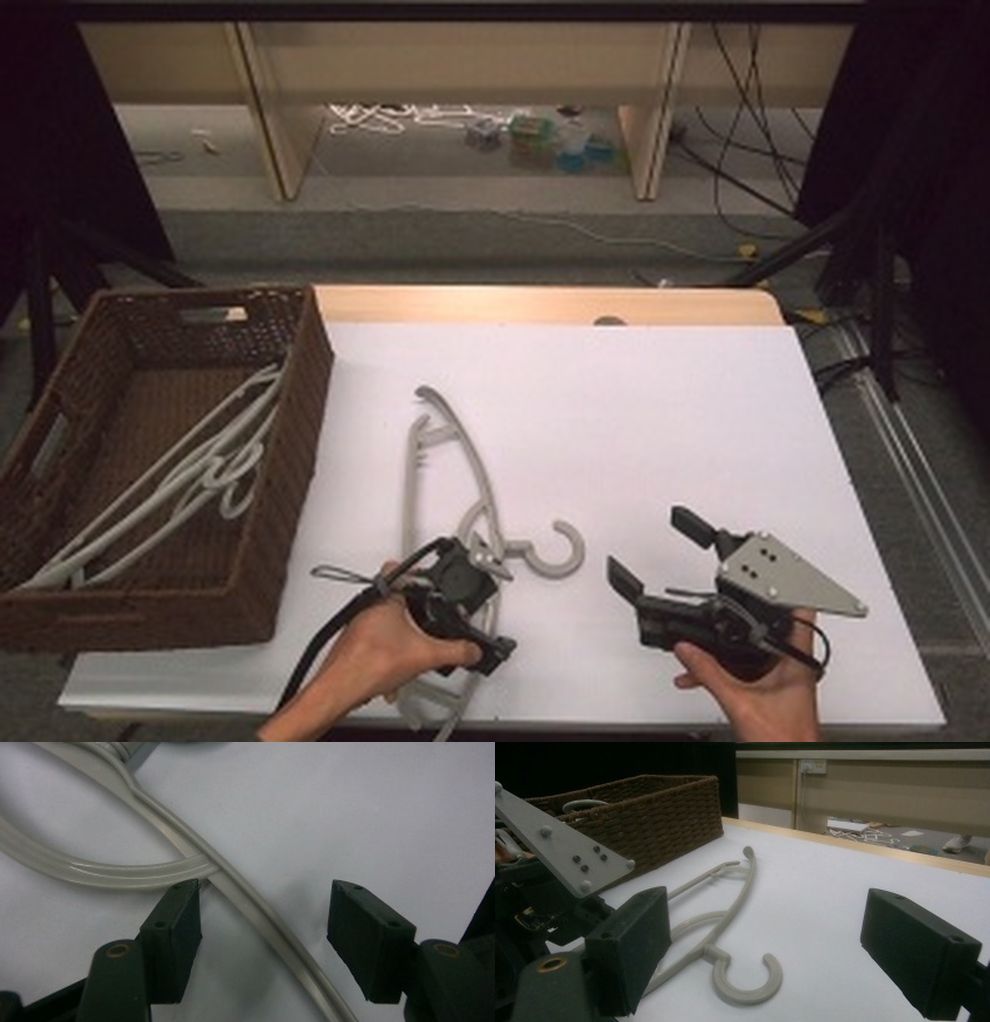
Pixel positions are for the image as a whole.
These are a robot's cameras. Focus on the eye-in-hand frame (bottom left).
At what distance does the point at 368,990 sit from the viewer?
7.0 centimetres

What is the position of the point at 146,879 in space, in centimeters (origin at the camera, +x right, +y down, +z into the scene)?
(-3.8, -0.1, 10.2)

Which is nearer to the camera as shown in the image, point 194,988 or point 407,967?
point 407,967

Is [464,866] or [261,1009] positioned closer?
[261,1009]

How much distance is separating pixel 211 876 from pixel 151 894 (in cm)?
2.4

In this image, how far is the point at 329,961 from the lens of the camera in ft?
0.369

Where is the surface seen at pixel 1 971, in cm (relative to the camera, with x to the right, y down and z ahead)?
(-9.0, 3.3, 9.7)

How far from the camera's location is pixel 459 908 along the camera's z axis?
0.124 meters

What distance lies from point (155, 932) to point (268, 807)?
0.262 ft

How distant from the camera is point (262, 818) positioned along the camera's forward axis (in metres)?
0.120

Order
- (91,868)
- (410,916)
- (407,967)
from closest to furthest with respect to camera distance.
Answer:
(407,967)
(91,868)
(410,916)

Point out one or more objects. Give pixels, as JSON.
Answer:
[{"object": "hanger", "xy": [273, 924]}]

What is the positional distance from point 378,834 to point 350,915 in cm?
6.2

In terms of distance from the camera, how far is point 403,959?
6.6 centimetres

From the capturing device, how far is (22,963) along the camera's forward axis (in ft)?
0.323

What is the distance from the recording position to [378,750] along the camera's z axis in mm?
132

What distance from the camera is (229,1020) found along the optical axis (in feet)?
0.343
